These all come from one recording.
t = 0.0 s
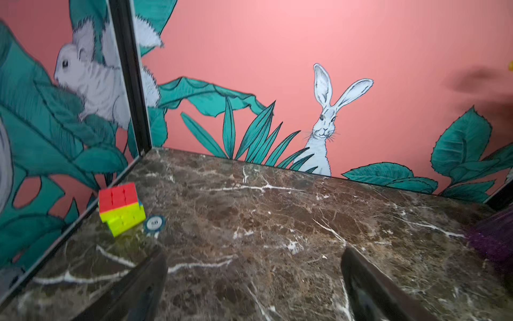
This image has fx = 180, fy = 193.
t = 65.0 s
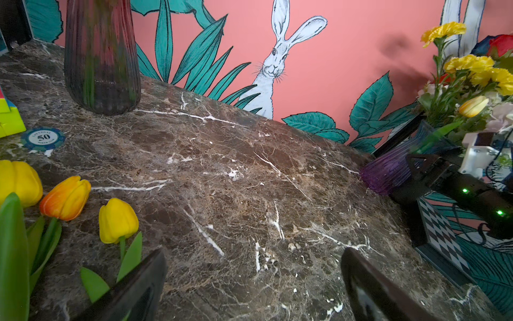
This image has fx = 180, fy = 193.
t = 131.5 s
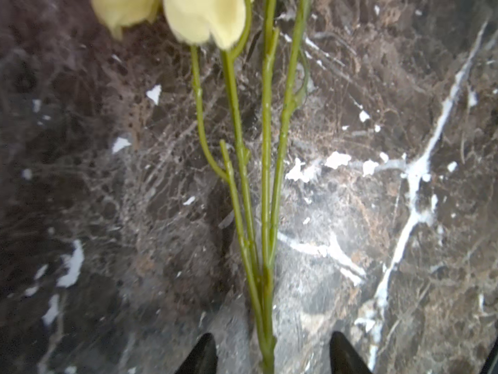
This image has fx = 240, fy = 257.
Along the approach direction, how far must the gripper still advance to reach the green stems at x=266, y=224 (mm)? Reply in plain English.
47 mm ahead.
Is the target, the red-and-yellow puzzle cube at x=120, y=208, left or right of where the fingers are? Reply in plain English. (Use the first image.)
Pretty sure it's left.
